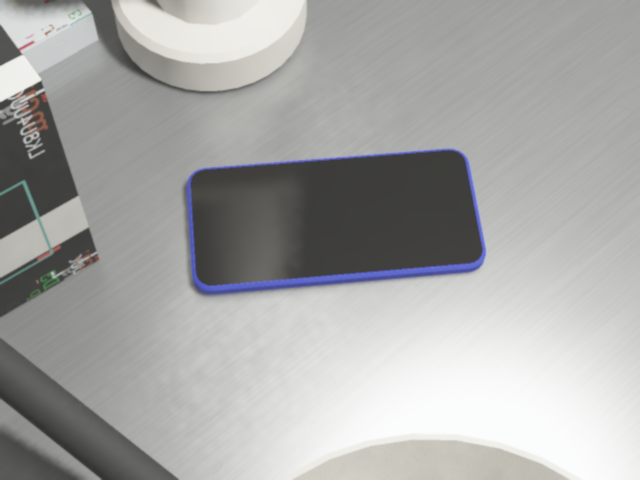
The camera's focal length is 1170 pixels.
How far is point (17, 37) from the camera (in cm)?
68.2
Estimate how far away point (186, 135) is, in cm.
68.2
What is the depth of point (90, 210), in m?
0.657
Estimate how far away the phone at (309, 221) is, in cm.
64.8
